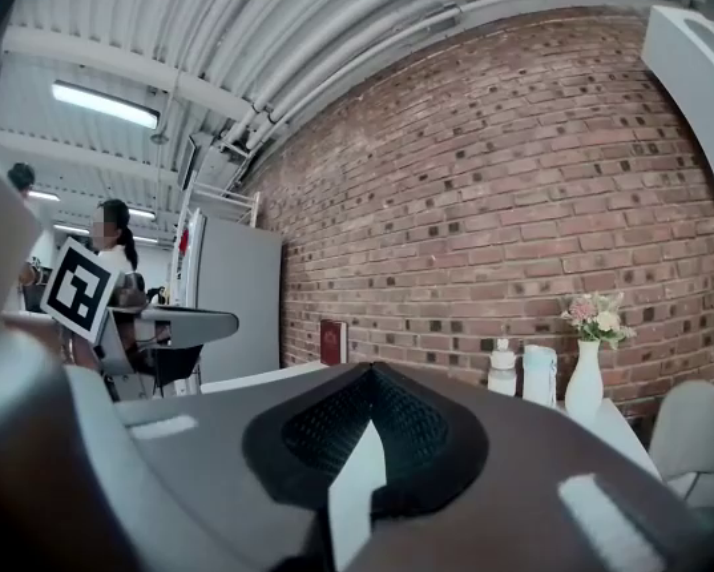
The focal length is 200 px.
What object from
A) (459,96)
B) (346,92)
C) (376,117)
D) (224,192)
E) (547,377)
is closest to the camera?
(547,377)

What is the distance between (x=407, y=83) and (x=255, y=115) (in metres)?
1.207

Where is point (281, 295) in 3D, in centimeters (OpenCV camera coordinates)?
(-53.1, 7.5, 137.5)

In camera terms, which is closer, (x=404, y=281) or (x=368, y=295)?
(x=404, y=281)

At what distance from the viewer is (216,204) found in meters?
1.507

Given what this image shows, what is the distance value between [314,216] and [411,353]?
0.929m

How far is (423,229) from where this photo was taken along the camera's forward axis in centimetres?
71.5

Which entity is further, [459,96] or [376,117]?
[376,117]

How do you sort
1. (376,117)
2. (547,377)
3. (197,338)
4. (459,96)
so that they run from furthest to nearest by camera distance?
(376,117) > (459,96) > (547,377) > (197,338)

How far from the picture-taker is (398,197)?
788mm

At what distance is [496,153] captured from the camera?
0.518m

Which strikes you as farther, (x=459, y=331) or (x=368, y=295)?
(x=368, y=295)

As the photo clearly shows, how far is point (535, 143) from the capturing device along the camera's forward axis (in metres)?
0.424

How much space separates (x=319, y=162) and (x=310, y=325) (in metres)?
1.029

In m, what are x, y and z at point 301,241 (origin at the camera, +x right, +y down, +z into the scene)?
(-0.359, -0.280, 1.240)

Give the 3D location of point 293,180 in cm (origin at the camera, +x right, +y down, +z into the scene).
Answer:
(-49.9, -79.3, 137.3)

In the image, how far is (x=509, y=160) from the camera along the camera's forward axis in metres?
0.491

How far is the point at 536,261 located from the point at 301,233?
122.0 cm

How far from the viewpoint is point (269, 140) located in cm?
178.9

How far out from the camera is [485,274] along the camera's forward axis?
1.872ft

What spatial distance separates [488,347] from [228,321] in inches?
26.88

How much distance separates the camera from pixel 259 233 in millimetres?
1154

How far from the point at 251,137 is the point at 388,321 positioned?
1.960 metres
